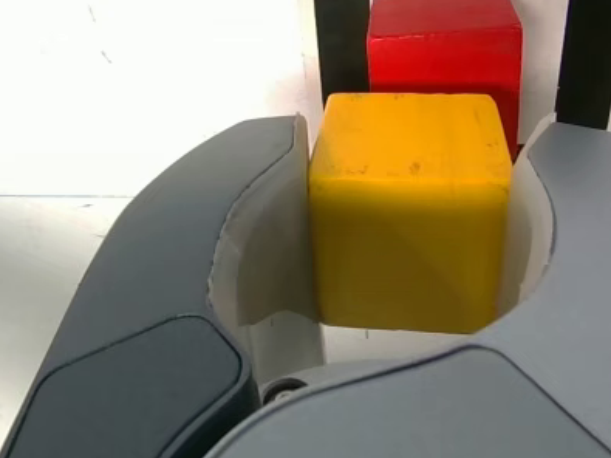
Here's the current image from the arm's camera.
Answer this for the image: the red cube near x=444, y=39 closer to the camera than the yellow cube near x=409, y=212? No.
Tell me the distance from the viewpoint to point x=23, y=127. (Unit: centimetres) Answer in a sentence. From the lens, point x=23, y=127 is about 23.6 cm away.
Which has the larger depth value, point x=42, y=206 or point x=379, y=10? Answer in a sentence. As for point x=42, y=206 and point x=379, y=10, the farther away is point x=42, y=206.
How far is point x=389, y=240 located from the red cube near x=444, y=39? (Unit: centimetres) Answer in a sentence. The distance of point x=389, y=240 from the red cube near x=444, y=39 is about 6.1 cm.
What depth would a depth sensor at the camera report for point x=389, y=240? (Unit: centimetres) Answer in a sentence. The camera is separated from point x=389, y=240 by 11.7 cm.
